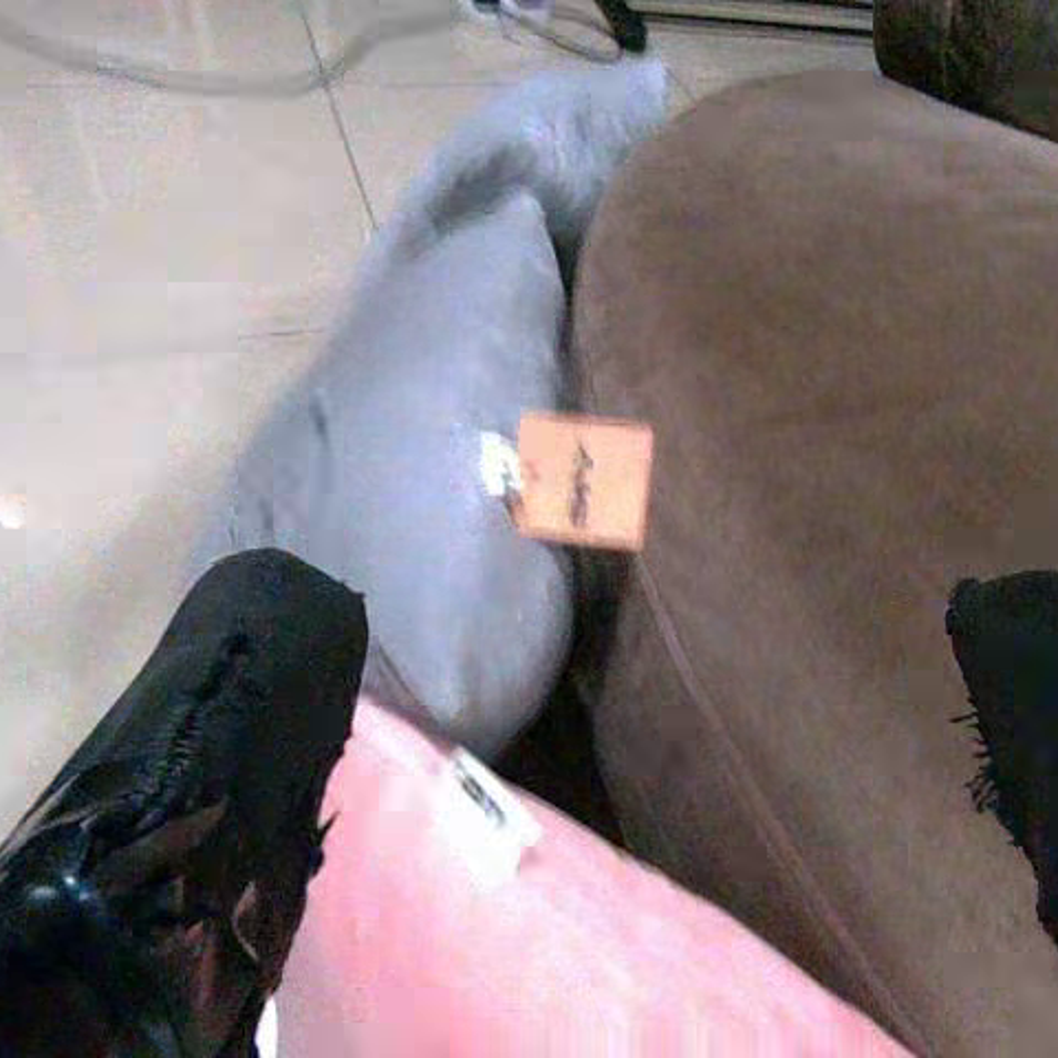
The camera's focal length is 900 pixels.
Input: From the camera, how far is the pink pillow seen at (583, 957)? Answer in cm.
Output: ~21.4cm
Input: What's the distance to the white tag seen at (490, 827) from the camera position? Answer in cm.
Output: ~23.6cm
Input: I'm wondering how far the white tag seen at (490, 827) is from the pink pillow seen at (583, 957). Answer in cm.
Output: ~4.1cm
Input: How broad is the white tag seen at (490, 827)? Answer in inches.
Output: ~1.1in
